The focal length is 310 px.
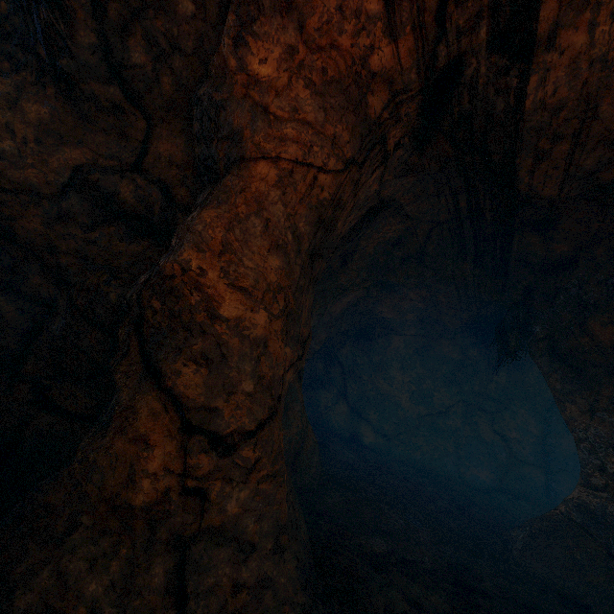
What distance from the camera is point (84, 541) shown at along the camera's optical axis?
2025mm

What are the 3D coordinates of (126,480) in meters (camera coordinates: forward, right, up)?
(2.03, -1.20, -1.14)

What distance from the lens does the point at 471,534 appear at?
5.23 m

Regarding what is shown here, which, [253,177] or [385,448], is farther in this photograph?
[385,448]

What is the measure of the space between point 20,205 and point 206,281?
2617 millimetres

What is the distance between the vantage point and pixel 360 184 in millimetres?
3416

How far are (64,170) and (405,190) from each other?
4.27 metres

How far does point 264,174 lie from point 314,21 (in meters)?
1.31

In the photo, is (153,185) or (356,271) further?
(356,271)

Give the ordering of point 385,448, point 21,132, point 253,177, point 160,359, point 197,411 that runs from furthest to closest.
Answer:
point 385,448 > point 21,132 > point 253,177 > point 160,359 > point 197,411

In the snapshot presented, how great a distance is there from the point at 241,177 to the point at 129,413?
6.93 ft

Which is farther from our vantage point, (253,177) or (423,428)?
(423,428)

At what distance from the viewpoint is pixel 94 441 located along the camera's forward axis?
7.95ft

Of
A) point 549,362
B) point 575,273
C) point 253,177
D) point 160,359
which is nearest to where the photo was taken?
point 160,359

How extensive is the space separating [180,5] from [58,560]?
4.55 metres

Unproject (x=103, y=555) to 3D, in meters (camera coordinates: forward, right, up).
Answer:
(1.99, -1.32, -1.62)

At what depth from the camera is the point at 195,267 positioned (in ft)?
7.86

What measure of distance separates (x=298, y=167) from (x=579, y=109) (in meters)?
2.45

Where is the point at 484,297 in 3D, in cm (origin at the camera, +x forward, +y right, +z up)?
(745, 429, 22)

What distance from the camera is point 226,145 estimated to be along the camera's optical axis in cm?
290

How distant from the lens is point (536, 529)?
500 cm

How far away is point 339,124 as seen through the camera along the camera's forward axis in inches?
108

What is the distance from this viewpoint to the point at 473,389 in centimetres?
1076
